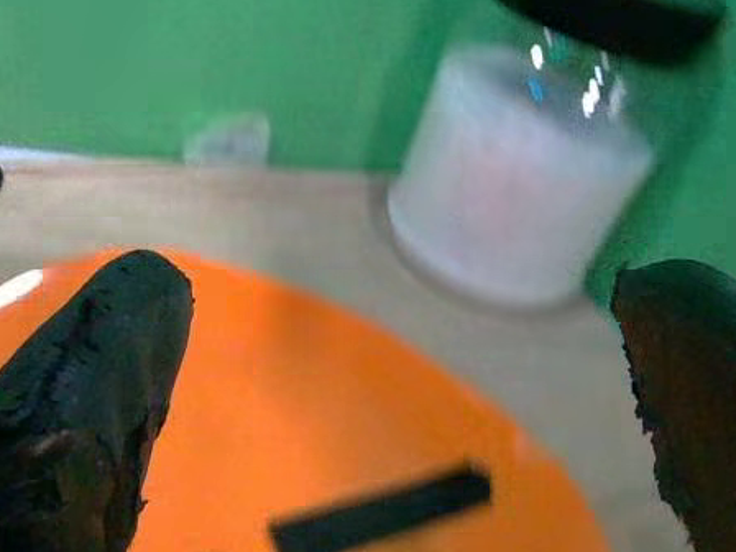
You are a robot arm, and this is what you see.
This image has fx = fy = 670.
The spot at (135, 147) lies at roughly 35.0 centimeters from the camera.
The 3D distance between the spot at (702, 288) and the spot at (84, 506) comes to 7.4 centimeters.
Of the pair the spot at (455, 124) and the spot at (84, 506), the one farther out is the spot at (455, 124).
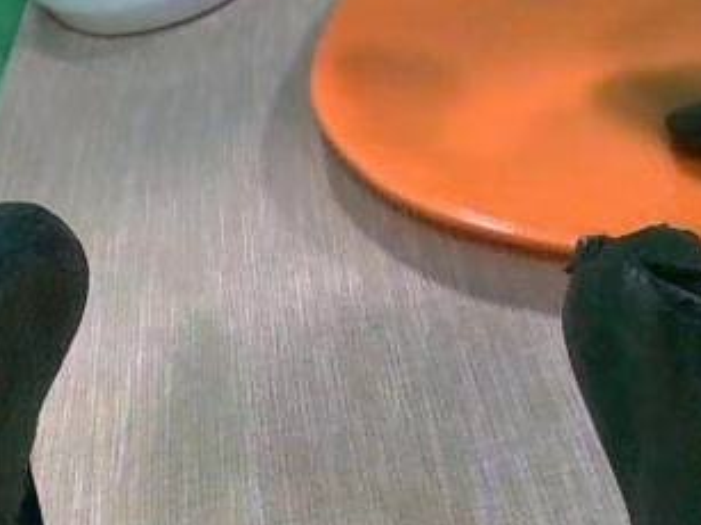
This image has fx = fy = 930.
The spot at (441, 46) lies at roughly 27.8 centimeters from the camera.
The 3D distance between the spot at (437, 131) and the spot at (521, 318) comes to 6.0 centimeters.
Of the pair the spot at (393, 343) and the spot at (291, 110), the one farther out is the spot at (291, 110).
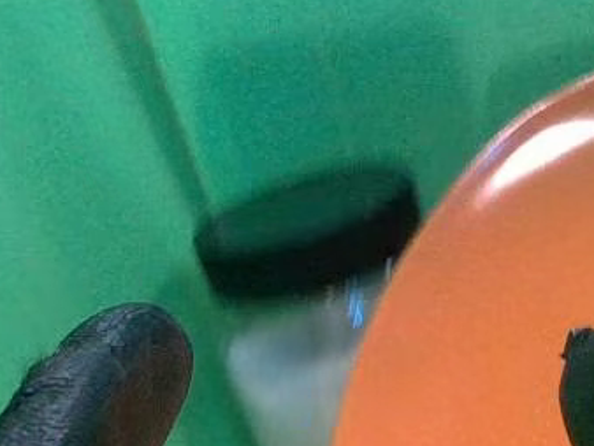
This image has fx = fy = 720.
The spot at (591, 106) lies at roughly 21.8 centimeters from the camera.
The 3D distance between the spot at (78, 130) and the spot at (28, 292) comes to 10.0 centimeters.
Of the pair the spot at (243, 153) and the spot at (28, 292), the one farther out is the spot at (243, 153).
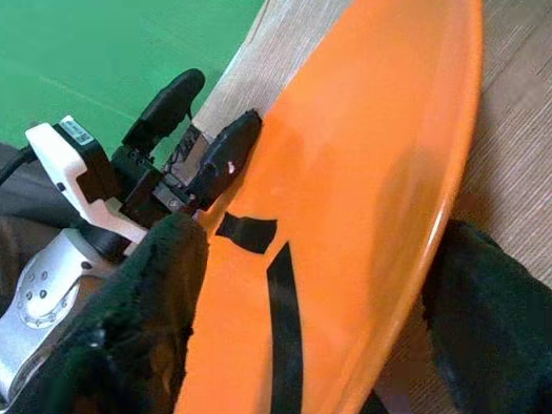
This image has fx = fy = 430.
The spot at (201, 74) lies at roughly 30.1 centimeters from the camera.
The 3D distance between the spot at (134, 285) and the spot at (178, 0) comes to 31.5 centimeters.
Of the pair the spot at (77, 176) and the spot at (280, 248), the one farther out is the spot at (77, 176).
